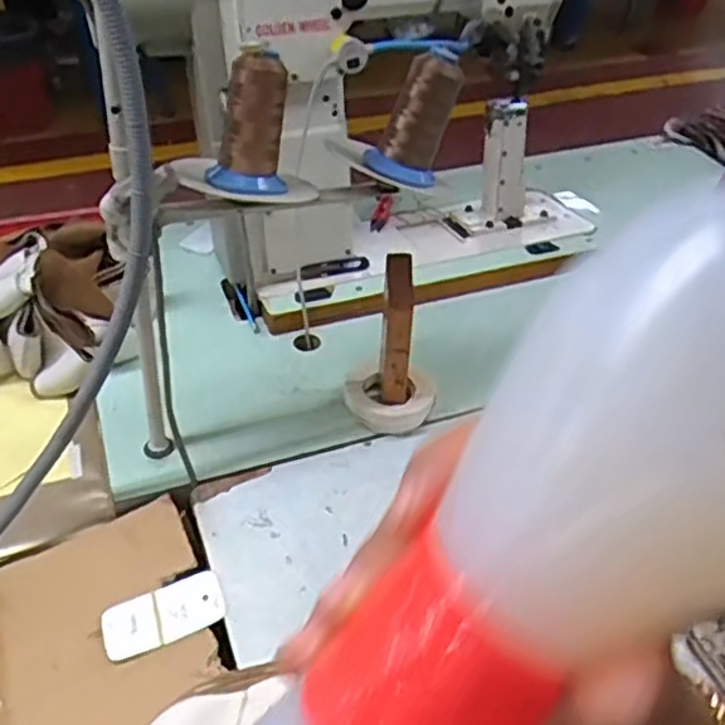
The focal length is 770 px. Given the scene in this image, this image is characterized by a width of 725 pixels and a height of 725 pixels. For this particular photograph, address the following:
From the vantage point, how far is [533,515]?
145mm

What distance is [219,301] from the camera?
39.03 inches

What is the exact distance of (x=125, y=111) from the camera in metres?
0.551

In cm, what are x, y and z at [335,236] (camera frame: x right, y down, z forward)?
(-3.6, -16.9, 102.5)

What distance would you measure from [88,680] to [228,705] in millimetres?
211

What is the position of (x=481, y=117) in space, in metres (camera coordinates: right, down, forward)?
(0.164, -0.337, 1.055)

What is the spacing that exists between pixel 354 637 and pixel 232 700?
0.373m

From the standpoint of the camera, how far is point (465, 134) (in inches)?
43.47

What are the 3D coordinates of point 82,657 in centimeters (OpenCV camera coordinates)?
(-23.7, 25.0, 64.8)

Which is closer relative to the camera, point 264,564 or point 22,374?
point 264,564

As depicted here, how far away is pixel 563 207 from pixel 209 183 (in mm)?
706

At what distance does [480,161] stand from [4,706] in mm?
900

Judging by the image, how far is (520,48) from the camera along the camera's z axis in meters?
0.962

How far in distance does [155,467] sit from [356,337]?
0.291m

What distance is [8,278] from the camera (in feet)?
2.886

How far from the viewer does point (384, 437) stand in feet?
2.679

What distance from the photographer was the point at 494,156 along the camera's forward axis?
108.3 centimetres

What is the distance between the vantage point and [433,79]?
0.649 m

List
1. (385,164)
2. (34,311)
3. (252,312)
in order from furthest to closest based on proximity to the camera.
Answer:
(252,312) → (34,311) → (385,164)

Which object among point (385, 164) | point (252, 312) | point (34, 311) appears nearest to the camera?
point (385, 164)

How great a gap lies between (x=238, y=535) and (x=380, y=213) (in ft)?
1.941

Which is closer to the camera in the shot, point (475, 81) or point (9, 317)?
point (9, 317)
